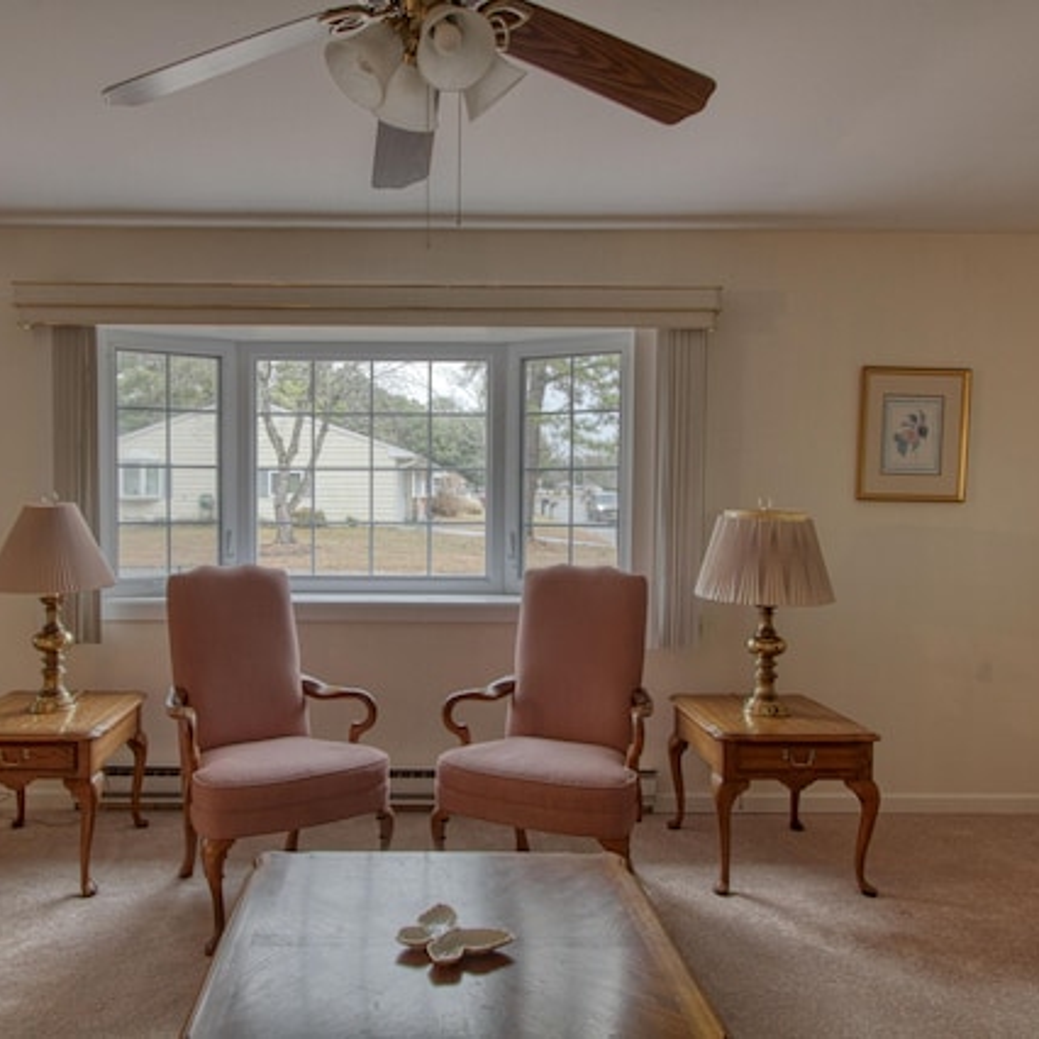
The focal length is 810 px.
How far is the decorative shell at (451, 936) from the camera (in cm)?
170.3
